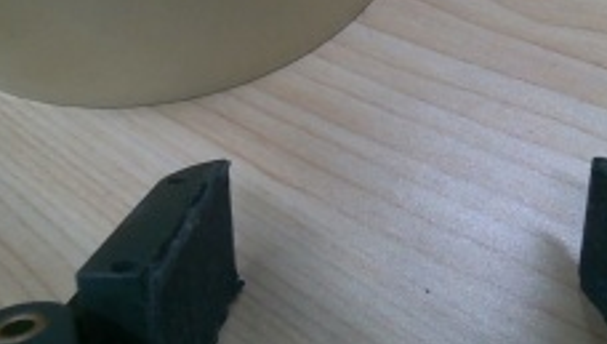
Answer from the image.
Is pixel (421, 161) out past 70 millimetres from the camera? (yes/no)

yes

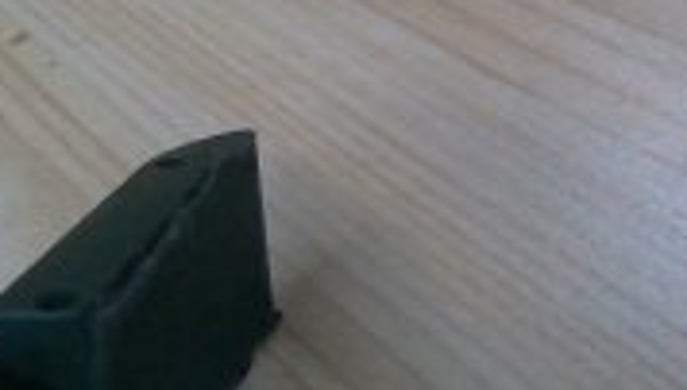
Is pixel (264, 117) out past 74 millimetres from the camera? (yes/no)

yes

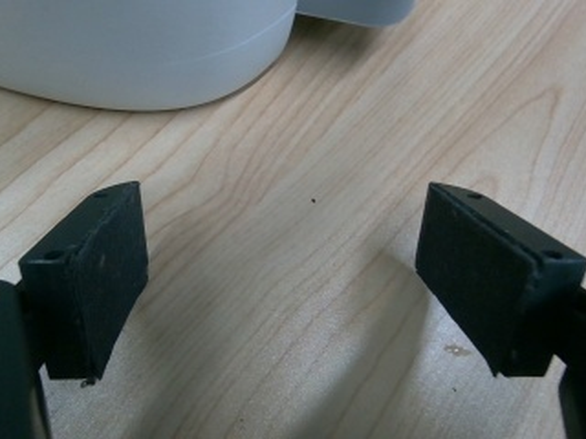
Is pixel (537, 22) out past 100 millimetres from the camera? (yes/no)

yes

